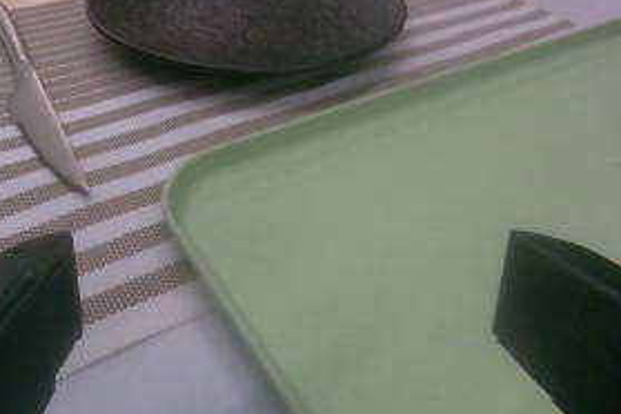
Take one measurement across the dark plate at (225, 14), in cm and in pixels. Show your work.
Physical span ≈ 19.8 cm
Edge pixels: (90, 14), (406, 14)
Apparent span = 406 − 90 = 316 px
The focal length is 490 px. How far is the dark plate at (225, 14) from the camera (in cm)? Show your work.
Distance = focal length × physical span ÷ apparent span = 490 × 19.8 ÷ 316 = 30.7 cm
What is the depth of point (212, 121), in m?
0.255
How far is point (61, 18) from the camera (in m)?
0.337
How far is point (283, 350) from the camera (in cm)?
16.4
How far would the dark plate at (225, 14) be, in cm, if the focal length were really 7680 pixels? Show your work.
Distance = focal length × physical span ÷ apparent span = 7680 × 19.8 ÷ 316 = 481.2 cm
